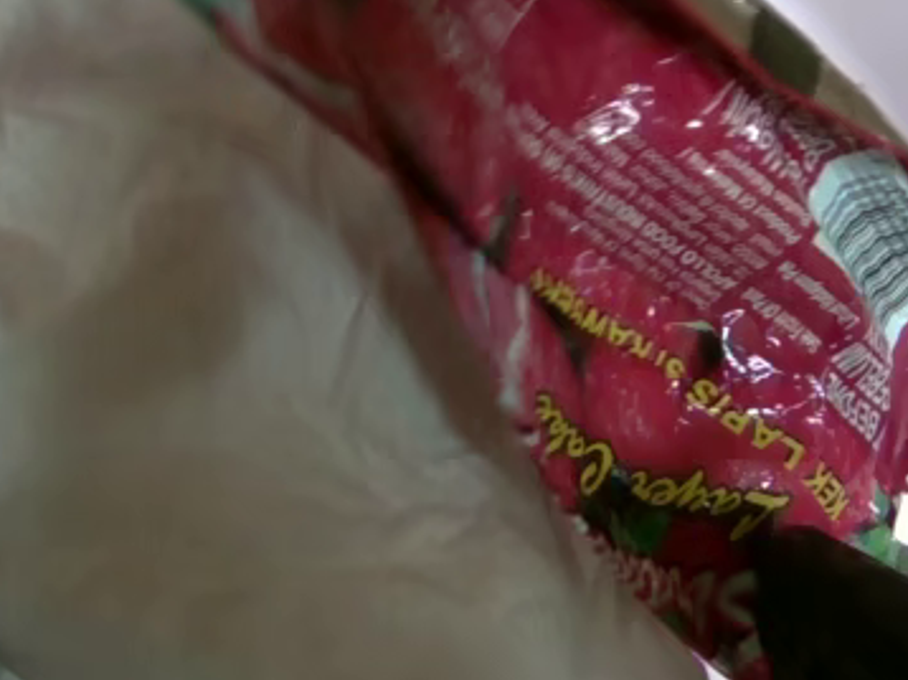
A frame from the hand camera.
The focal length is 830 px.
> How far ahead, along the approach direction, is the red wrapper located at (675, 227) from the gripper fingers in cm? No need to be exact.
Something like 1 cm.
> In the wrist-mounted camera's picture, how far above or below the tool's aim does the red wrapper located at (675, 227) appear in cm? No need to be exact.
Moving 4 cm up aligns it.
> gripper has to go right for the red wrapper located at (675, 227)?
Yep
